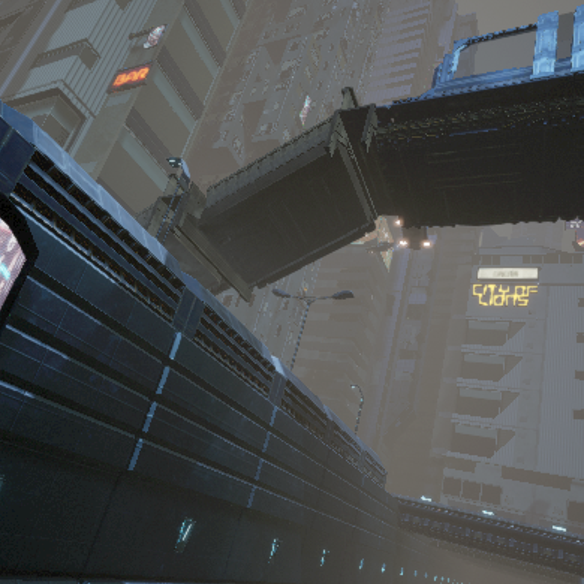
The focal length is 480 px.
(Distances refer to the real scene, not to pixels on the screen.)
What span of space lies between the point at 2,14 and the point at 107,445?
49.1m

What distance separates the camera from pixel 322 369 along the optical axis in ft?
223

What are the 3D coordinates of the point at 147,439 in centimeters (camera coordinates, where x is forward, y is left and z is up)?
(1134, 357, -365)

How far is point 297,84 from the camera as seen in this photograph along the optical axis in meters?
52.1

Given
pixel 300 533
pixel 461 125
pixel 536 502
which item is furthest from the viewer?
pixel 536 502

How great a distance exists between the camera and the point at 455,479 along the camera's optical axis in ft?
227

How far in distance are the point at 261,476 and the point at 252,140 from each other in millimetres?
40416

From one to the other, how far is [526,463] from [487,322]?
23478mm

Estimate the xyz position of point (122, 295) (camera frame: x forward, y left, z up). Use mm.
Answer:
(10410, 3737, -122)

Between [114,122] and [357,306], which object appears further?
[357,306]

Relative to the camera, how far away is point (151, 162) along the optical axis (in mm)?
35068

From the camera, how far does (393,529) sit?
32.1 metres

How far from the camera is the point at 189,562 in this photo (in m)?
12.8

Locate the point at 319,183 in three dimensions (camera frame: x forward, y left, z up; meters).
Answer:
(18.28, -0.98, 3.92)

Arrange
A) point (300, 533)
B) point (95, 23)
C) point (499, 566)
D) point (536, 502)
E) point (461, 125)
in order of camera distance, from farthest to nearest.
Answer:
point (536, 502) > point (499, 566) > point (95, 23) > point (300, 533) > point (461, 125)

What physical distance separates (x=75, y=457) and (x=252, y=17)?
71824 millimetres

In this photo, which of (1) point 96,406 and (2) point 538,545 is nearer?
(1) point 96,406

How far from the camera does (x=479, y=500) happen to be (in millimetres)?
66476

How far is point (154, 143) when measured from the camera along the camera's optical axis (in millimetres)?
35027

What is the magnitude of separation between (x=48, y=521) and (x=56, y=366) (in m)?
3.13

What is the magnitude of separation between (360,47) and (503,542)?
5999 centimetres

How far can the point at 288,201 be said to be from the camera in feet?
60.7

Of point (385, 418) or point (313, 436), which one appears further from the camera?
point (385, 418)
